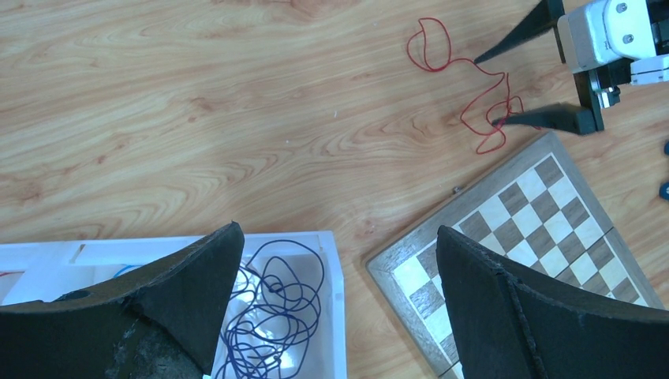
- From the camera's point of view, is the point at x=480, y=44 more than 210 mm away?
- yes
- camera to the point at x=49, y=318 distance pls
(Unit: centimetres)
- 5 cm
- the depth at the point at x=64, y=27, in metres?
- 0.35 m
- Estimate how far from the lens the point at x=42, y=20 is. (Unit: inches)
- 14 in
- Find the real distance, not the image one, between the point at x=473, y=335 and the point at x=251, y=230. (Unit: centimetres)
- 29 cm
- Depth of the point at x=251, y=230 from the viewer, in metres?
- 0.36 m
